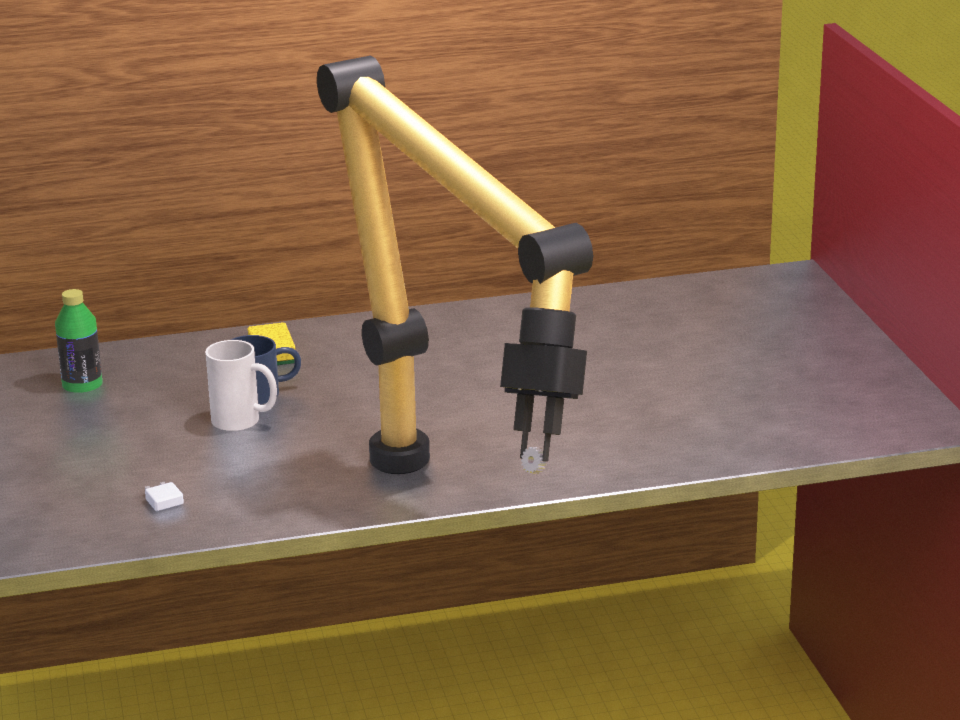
**Pixel (x=390, y=461) is how far from pixel (x=951, y=437)? (in meters) No need to be exact.**
approx 0.8 meters

**Compared with the mug at (x=235, y=385), is the gear at (x=533, y=460) closer to the camera? (Y/N)**
Y

**Compute the norm of the vector from pixel (x=90, y=691) to the gear at (x=533, y=460). (in meters) No need to be exact.**
~1.5 meters

**Pixel (x=536, y=314) vs the bottle at (x=78, y=345): is the first one nearer the camera? (Y/N)**
Y

**From the camera, how far is the charger at (x=163, y=496)? (in meters) No need to be exact.**
It's 2.8 meters away.

